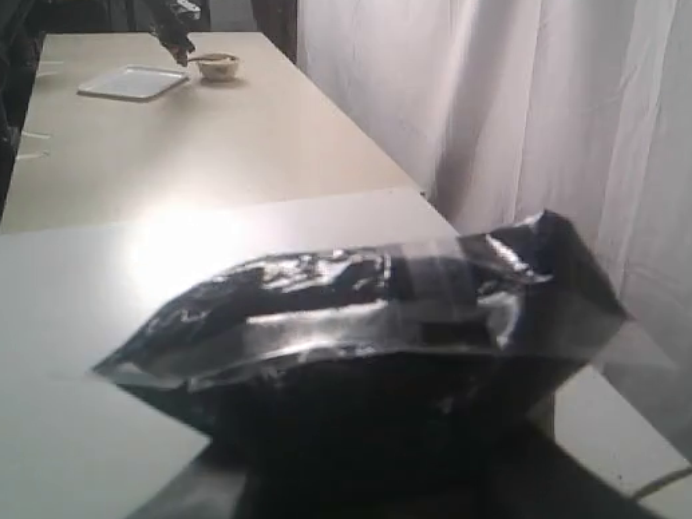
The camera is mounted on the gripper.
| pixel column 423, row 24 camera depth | 50 in |
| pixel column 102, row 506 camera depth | 23 in |
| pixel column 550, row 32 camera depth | 35 in |
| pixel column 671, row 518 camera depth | 23 in |
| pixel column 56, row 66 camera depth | 73 in |
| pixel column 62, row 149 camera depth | 52 in |
